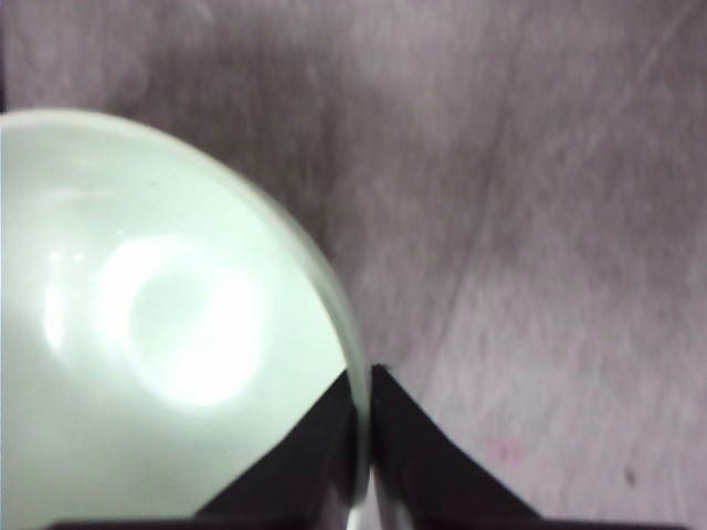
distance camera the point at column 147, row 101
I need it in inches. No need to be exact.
6in
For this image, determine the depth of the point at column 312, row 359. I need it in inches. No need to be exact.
6in
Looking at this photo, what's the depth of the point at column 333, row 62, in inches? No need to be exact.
6in
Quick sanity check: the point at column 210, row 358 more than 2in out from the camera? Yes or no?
yes
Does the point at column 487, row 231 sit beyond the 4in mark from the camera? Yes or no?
yes
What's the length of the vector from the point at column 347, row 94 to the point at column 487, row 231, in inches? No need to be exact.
2in
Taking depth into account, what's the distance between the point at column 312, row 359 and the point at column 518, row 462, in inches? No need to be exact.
3in
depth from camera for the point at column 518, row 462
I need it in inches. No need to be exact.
6in
